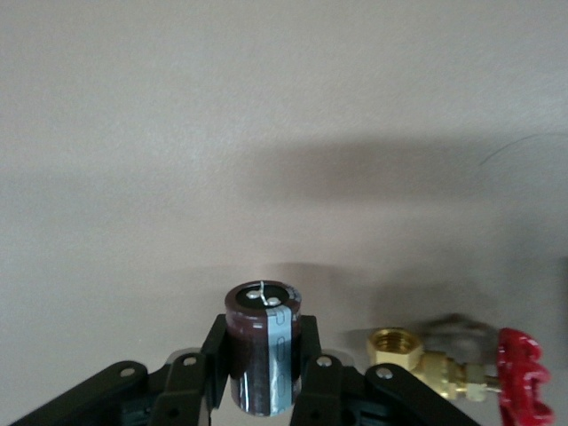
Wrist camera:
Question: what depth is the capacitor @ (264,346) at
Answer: About 5.1 in

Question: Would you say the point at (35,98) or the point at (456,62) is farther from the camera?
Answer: The point at (35,98)

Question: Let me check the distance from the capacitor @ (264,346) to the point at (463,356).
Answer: About 4.6 in

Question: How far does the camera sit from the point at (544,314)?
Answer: About 6.8 in

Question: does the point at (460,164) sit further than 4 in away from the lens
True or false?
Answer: True

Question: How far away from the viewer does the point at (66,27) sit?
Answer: About 7.0 in

